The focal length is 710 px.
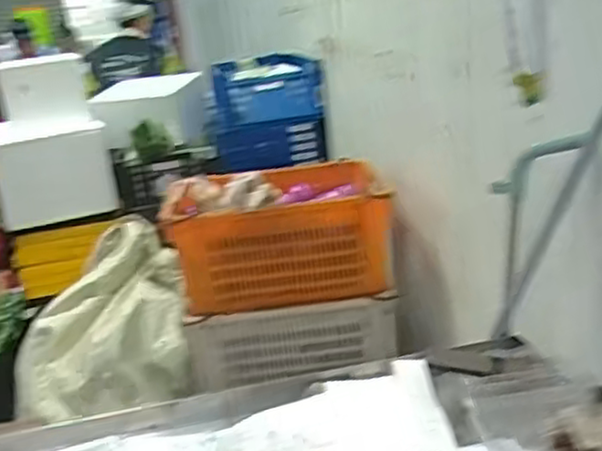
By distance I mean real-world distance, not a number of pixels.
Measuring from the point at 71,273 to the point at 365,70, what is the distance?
1390 mm

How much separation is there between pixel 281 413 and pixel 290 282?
84.3 cm

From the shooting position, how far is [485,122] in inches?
58.46

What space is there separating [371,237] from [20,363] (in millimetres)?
1178

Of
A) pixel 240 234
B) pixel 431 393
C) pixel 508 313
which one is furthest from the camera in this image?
pixel 240 234

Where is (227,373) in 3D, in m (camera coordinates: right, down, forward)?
(-0.214, 0.430, 2.066)

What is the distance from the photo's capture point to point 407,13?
1950 mm

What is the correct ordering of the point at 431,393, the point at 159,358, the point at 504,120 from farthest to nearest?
the point at 159,358
the point at 504,120
the point at 431,393

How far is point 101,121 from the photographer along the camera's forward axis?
2549 millimetres

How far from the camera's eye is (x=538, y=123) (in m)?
1.307

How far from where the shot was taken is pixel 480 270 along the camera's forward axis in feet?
5.568

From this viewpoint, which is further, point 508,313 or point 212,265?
point 212,265

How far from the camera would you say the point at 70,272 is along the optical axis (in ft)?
9.084

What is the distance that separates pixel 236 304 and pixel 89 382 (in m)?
0.528

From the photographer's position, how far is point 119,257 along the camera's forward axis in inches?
90.49

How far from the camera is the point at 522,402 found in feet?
3.313

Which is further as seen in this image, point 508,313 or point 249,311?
point 249,311

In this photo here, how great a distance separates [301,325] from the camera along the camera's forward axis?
200.9 centimetres

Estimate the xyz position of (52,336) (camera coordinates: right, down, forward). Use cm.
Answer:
(-73.9, 33.0, 211.0)

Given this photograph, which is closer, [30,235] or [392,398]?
[392,398]

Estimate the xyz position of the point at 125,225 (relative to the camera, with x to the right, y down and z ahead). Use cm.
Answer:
(-58.1, -0.2, 235.7)

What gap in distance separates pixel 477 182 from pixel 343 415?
714 millimetres

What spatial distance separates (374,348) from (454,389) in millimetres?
902
